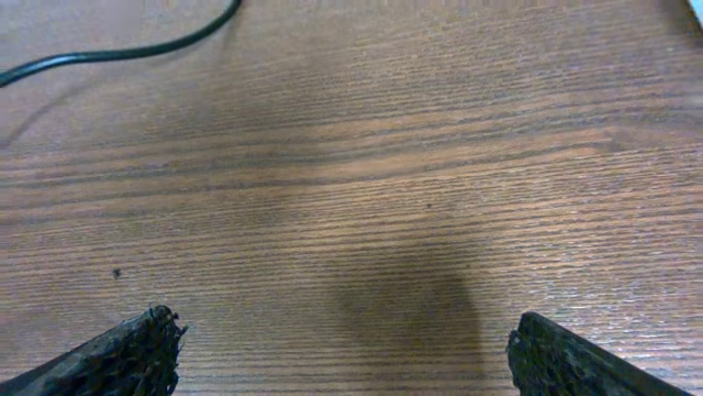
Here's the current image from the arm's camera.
lens-to-pixel (x=632, y=299) distance:
112 mm
pixel (x=415, y=373) observed depth:
116 mm
pixel (x=632, y=299) / pixel (x=337, y=75) distance:
142 mm
distance between pixel (x=91, y=65) and pixel (x=325, y=139):
156 mm
